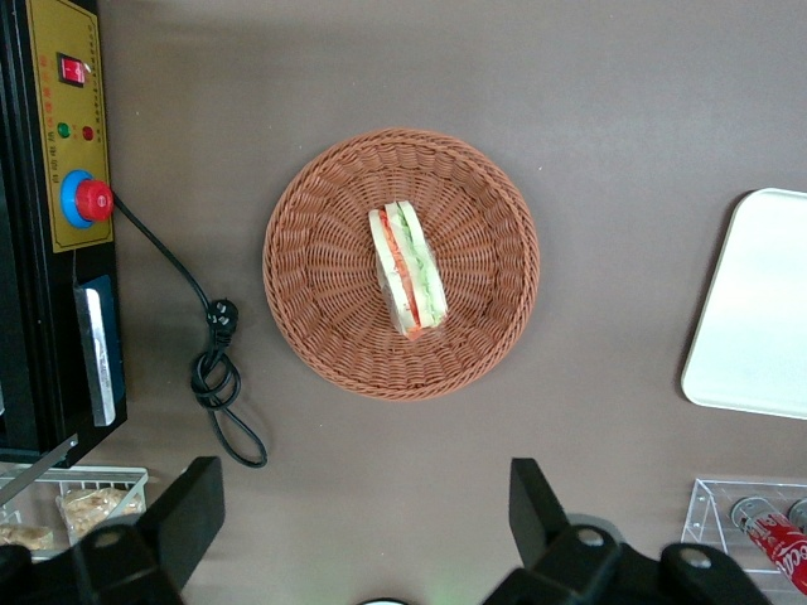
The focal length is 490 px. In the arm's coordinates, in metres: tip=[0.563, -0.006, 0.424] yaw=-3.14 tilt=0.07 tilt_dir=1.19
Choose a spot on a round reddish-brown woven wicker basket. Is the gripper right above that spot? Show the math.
Round reddish-brown woven wicker basket: at (323, 293)
Where the gripper would land: (400, 287)
Gap right in the picture ≈ -0.093 m
Gap up in the picture ≈ -0.023 m
Picture right, in the arm's axes = (cos(yaw), sin(yaw)) = (cos(-3.14), sin(-3.14)) = (-1.000, -0.002)
Picture up, in the arm's axes = (-sin(yaw), cos(yaw)) = (0.002, -1.000)
Move = gap right × picture right + gap up × picture up = -0.093 × (-1.000, -0.002) + (-0.023) × (0.002, -1.000) = (0.093, 0.023) m
Target = tip + move = (0.563, -0.006) + (0.093, 0.023) = (0.656, 0.017) m
Distance to move = √(0.093² + 0.023²) = 0.096 m
Lined up (within 0.02 m)? 0.096 ≥ 0.02, so no
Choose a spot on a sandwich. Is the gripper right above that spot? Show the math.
Sandwich: at (410, 282)
Where the gripper would land: (400, 287)
Gap right in the picture ≈ 0.009 m
Gap up in the picture ≈ 0.004 m
Picture right, in the arm's axes = (cos(yaw), sin(yaw)) = (cos(-3.14), sin(-3.14)) = (-1.000, -0.002)
Picture up, in the arm's axes = (-sin(yaw), cos(yaw)) = (0.002, -1.000)
Move = gap right × picture right + gap up × picture up = 0.009 × (-1.000, -0.002) + 0.004 × (0.002, -1.000) = (-0.009, -0.004) m
Target = tip + move = (0.563, -0.006) + (-0.009, -0.004) = (0.554, -0.010) m
Distance to move = √((-0.009)² + (-0.004)²) = 0.010 m
Lined up (within 0.02 m)? 0.010 < 0.02, so yes
